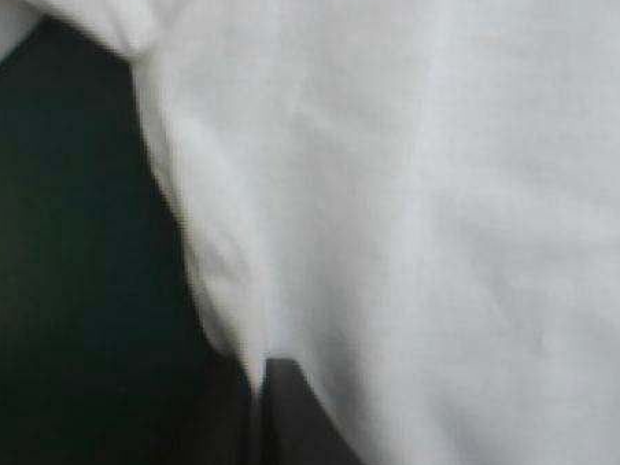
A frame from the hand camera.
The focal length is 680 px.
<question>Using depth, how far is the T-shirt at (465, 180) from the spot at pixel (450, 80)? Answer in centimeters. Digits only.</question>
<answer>1.7</answer>
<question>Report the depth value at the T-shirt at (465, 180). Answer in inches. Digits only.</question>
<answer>4.7</answer>
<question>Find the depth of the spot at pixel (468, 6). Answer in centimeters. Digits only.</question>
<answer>12.0</answer>
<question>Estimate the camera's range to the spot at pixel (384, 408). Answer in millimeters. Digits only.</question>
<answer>118</answer>
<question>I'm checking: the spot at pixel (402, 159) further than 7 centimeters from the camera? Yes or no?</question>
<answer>Yes</answer>
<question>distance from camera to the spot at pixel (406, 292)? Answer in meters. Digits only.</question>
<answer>0.118</answer>
